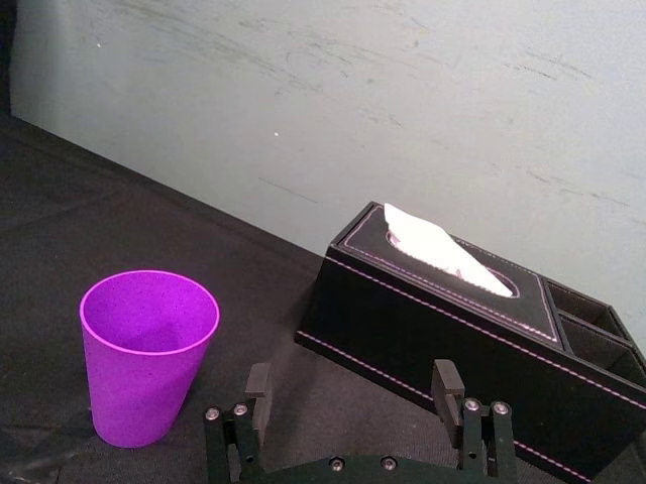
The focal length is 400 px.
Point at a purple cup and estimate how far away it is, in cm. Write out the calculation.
Pixel: (148, 322)
Edges: (144, 270), (164, 435)
Size in pixels = √((164 - 144)² + (435 - 270)²) = 166 px
Real size ≈ 9.2 cm
Depth = focal length × real size / size in pixels = 400 × 9.2 / 166 = 22.2 cm
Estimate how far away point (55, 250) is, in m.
0.329
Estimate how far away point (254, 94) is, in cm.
68.5
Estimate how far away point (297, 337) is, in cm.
32.3
